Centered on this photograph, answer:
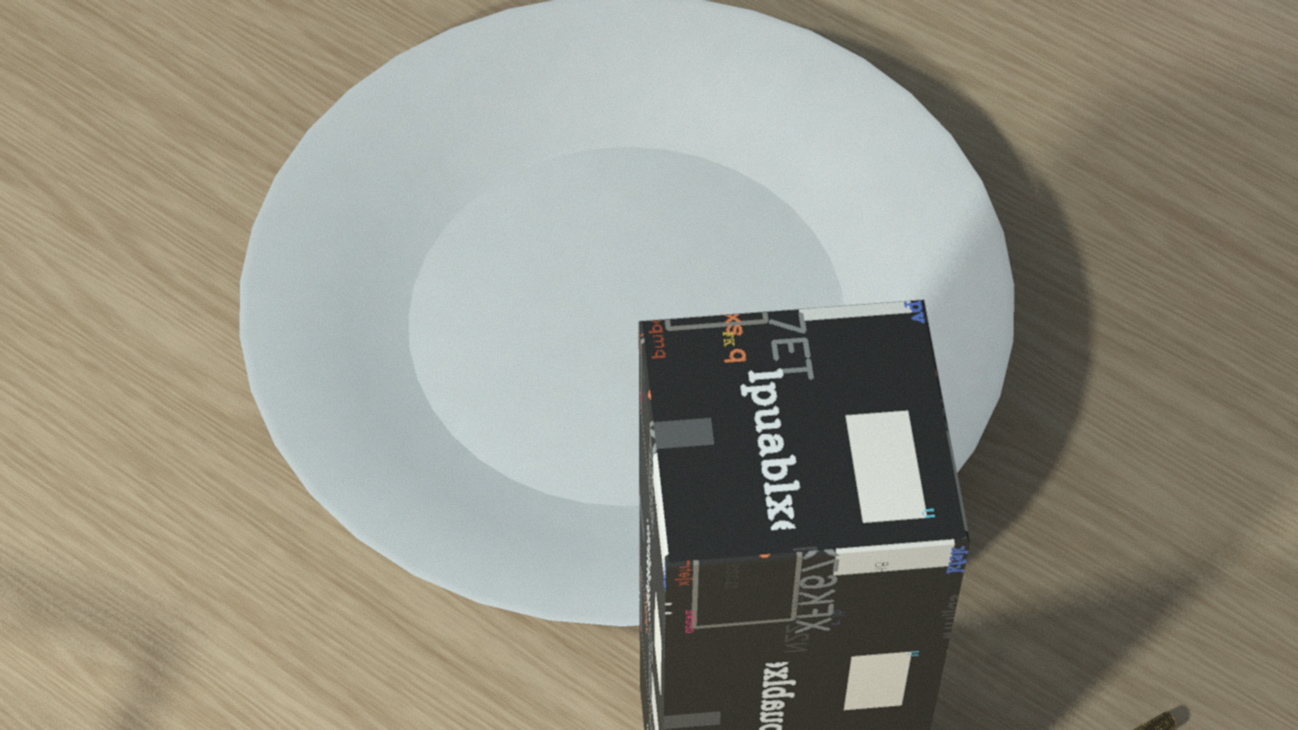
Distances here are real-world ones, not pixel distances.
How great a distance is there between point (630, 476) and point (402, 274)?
112 mm

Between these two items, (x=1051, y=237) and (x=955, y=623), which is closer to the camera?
(x=955, y=623)

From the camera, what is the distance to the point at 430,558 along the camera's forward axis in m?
0.794

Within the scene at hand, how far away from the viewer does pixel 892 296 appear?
86.6 centimetres

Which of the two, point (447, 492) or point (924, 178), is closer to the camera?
point (447, 492)

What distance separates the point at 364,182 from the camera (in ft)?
2.905

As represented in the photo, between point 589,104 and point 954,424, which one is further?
point 589,104

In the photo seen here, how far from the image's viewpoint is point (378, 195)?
2.905ft

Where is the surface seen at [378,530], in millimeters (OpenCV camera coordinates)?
(-85, 52, 799)

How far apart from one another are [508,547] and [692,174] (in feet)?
0.554

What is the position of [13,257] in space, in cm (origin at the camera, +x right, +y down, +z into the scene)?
(-22.1, -3.8, 88.6)

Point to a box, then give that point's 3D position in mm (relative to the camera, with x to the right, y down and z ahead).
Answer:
(795,521), at (34, 36, 594)

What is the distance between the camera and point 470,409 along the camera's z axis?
84.6cm

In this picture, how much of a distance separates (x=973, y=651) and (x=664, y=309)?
6.33 inches

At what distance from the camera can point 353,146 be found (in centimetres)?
88.9

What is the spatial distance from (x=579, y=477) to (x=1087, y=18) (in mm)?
275

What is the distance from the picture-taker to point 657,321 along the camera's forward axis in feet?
2.053

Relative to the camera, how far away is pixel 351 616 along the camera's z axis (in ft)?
2.648
